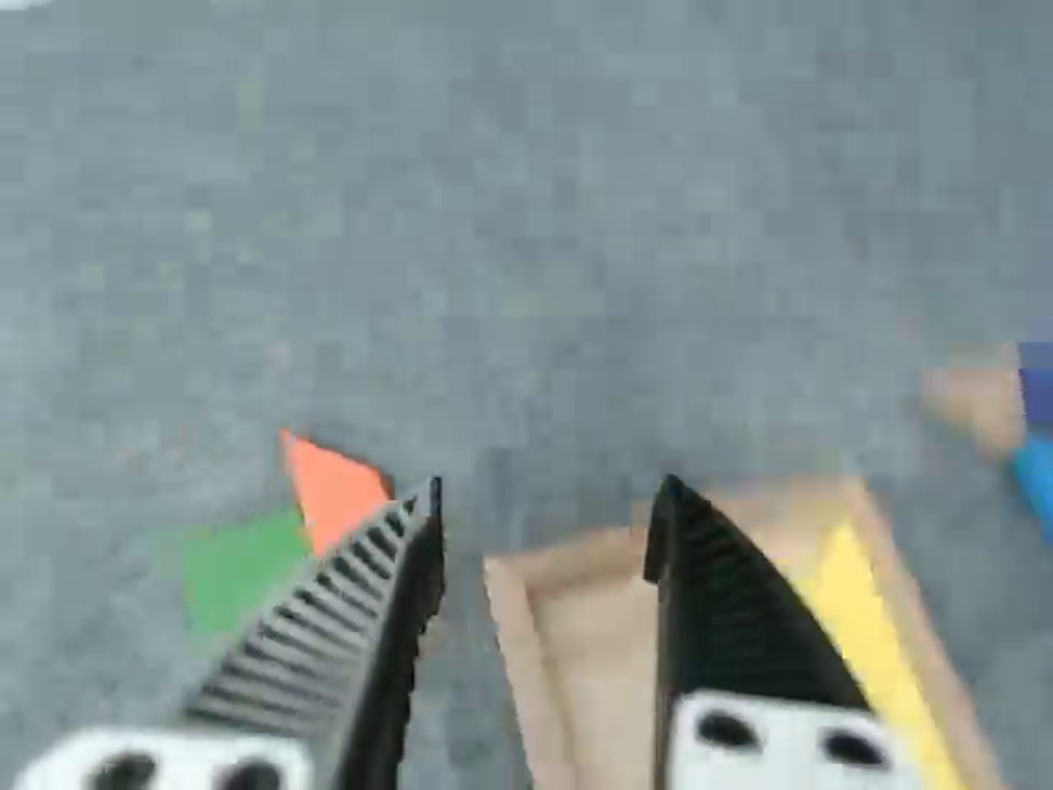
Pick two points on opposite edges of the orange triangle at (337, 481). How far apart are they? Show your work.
Actual size ~ 2.5 cm
Opposite edges: (296, 494), (376, 469)
Size in the image = sqrt((376 - 296)**2 + (494 - 469)**2) = 84 px
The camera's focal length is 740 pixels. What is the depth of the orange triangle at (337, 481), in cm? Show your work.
Depth = focal length * actual size / size in the image = 740 * 2.5 / 84 = 22.0 cm
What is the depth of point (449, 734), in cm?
20.4
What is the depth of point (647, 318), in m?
0.257
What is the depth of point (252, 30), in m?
0.317
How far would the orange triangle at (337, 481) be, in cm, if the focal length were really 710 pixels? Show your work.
Depth = focal length * actual size / size in the image = 710 * 2.5 / 84 = 21.1 cm
